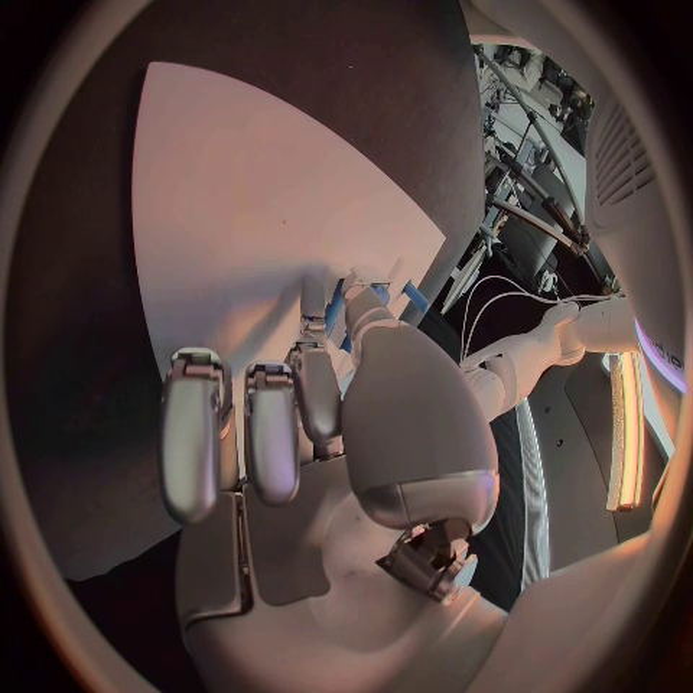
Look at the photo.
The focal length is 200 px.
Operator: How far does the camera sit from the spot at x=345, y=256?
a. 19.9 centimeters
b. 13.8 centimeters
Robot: b.
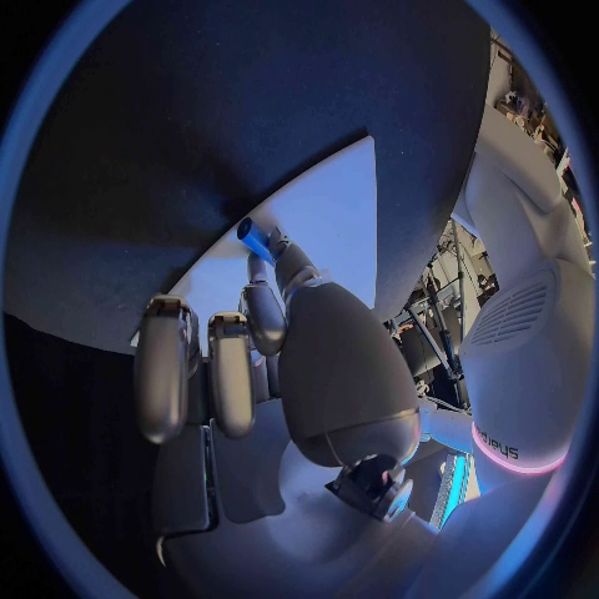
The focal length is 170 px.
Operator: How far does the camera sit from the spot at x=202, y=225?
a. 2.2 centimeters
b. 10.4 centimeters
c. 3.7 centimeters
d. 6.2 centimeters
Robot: b.
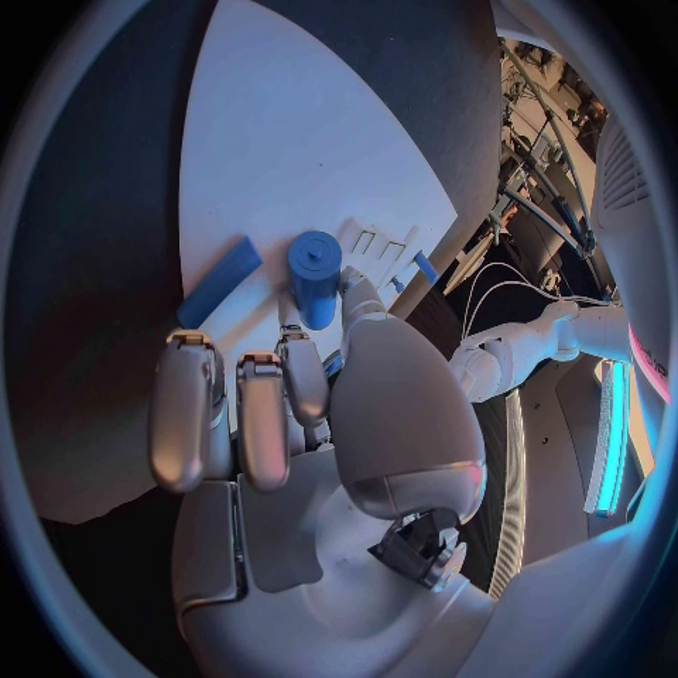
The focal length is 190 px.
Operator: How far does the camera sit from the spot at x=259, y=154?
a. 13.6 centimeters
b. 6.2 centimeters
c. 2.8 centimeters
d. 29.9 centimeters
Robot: b.
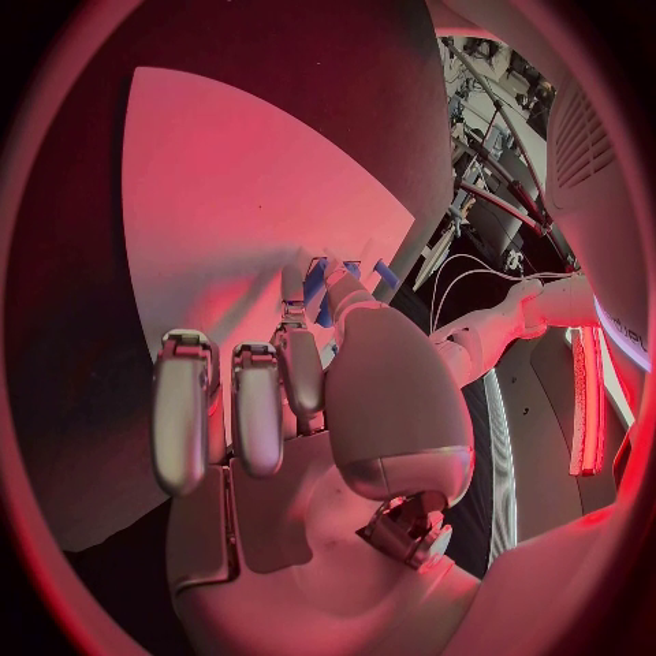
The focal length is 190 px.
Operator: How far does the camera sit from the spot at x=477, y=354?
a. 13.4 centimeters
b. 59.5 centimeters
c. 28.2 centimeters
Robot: c.
